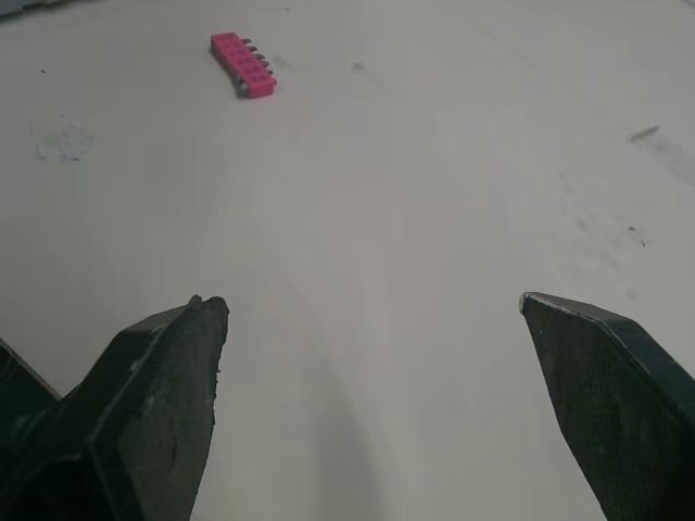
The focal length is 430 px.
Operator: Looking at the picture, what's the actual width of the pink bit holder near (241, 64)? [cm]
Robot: 2.3 centimetres
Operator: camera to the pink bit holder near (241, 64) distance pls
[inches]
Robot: 9.2 inches
